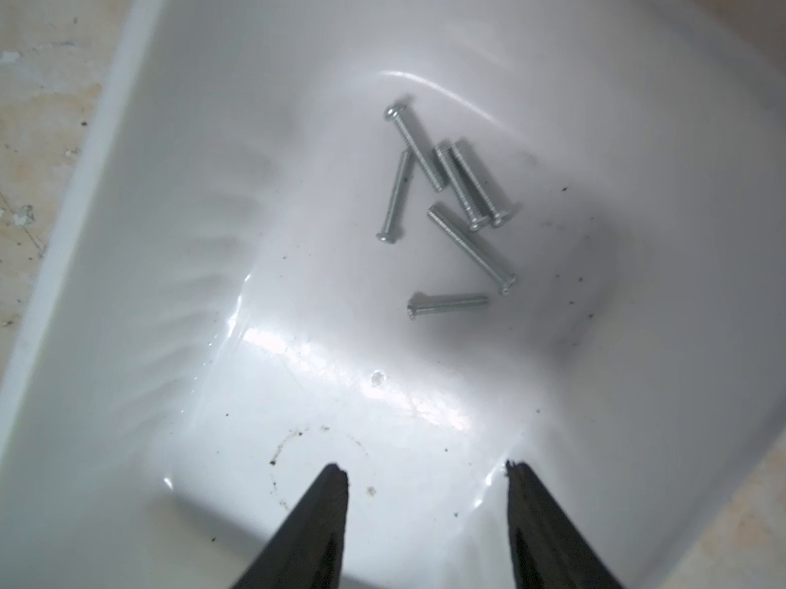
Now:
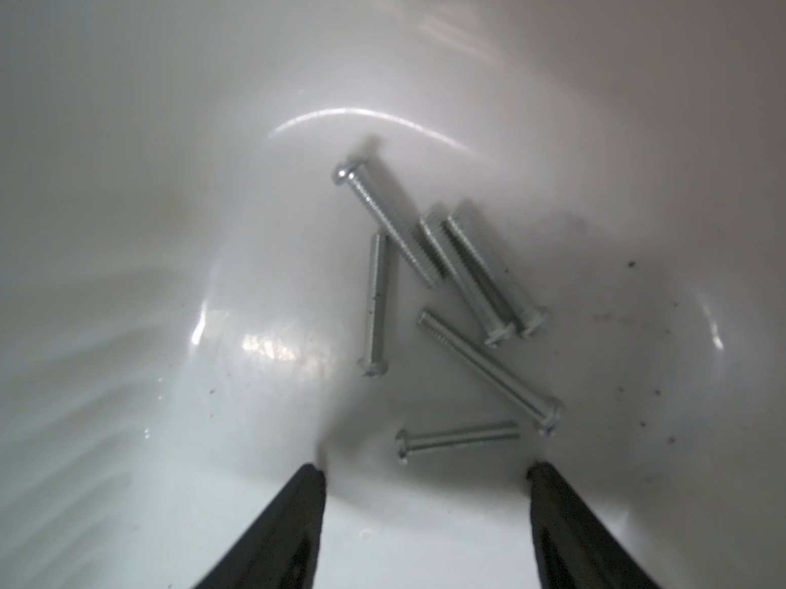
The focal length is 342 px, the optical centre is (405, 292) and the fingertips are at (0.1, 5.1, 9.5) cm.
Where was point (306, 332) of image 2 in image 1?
[350, 217]
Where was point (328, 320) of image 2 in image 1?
[366, 210]
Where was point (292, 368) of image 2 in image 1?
[339, 242]
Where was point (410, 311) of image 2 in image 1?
[423, 206]
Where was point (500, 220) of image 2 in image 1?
[484, 154]
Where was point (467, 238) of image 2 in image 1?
[463, 160]
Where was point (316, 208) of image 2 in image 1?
[367, 136]
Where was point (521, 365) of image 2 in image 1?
[492, 249]
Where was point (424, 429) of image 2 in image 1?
[425, 296]
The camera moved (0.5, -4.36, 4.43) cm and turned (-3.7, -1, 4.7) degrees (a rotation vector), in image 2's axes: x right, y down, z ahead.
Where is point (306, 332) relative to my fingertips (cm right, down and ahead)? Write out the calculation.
Match in image 1: (350, 217)
Lens distortion: small, but non-square pixels can throw off triangulation
Depth: about 8.8 cm
Right of the camera = (x - centre x) * depth / focal length = (306 - 405) * 8.8 / 342 = -2.5 cm
Down from the camera = (y - centre y) * depth / focal length = (332 - 292) * 8.8 / 342 = 1.0 cm
Offset = (right, down, depth) - fingertips = (-2.5, 1.0, 8.8) - (0.1, 5.1, 9.5) = (-2.6, -4.1, -0.7) cm
Between the fingers? no
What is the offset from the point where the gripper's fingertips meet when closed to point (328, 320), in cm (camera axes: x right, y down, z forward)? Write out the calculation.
Match in image 1: (366, 210)
Lens distortion: small
With the camera's turn undone = (366, 210) rotated by (3.7, 1, -4.7) degrees = (364, 190)
Disparity in y = 190 - 320 = -130 px
Pixels from centre = 190 - 292 = -102 px
Depth = (focal length * move down - pixels from centre * move ahead) / disparity = (342 * (-4.36) - (-102) * 4.43) / (-130) = (-1491.12 - (-451.86)) / (-130) = -1039.26 / (-130) = 8.0 cm
Right of the camera = (x - centre x) * depth / focal length = (328 - 405) * 8.0 / 342 = -1.8 cm
Down from the camera = (y - centre y) * depth / focal length = (320 - 292) * 8.0 / 342 = 0.7 cm
Offset = (right, down, depth) - fingertips = (-1.8, 0.7, 8.0) - (0.1, 5.1, 9.5) = (-1.9, -4.4, -1.5) cm
Between the fingers? no
